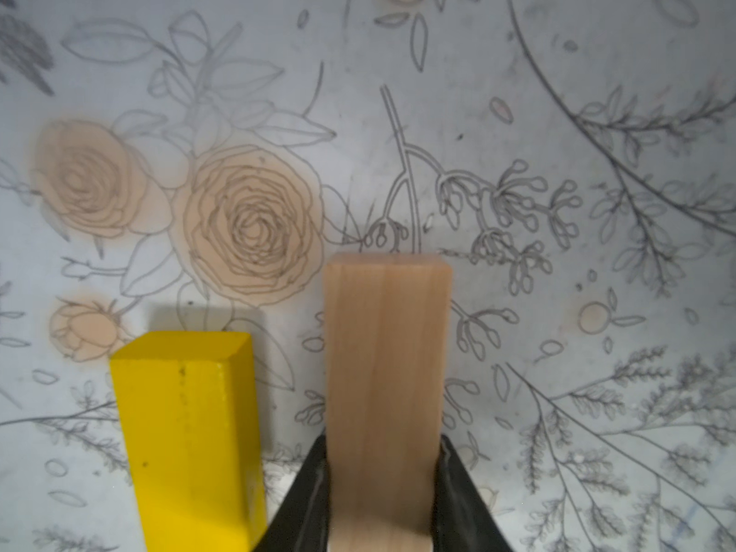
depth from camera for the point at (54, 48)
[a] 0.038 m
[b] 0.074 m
b
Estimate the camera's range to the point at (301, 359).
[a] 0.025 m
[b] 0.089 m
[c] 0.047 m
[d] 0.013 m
b
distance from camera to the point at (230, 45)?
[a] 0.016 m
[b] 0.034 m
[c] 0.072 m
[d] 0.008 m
c
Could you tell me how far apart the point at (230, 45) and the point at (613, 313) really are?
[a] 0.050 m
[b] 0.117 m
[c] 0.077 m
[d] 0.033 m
b
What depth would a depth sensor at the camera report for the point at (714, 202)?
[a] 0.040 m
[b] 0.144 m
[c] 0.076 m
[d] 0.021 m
c
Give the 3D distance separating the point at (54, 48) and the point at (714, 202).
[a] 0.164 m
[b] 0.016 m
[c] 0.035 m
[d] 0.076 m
a
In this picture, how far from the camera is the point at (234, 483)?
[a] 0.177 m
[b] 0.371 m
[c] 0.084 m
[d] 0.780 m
c
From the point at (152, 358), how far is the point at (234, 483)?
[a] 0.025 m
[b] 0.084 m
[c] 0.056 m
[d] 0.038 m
d
